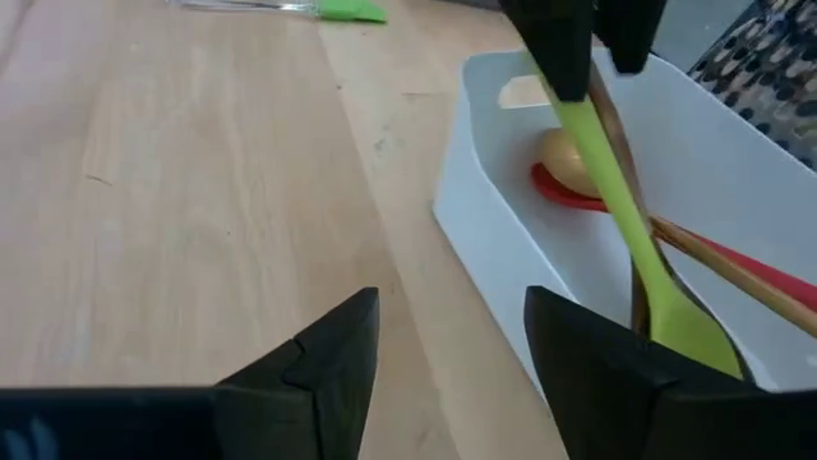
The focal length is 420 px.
<question>Quick one: is the white bin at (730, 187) leftward of the tool tip?</question>
<answer>No.</answer>
<question>From this vantage point, how far off is the white bin, in cm? Answer in a sentence.</question>
<answer>Seen from the camera, the white bin lies at a depth of 20.7 centimetres.</answer>
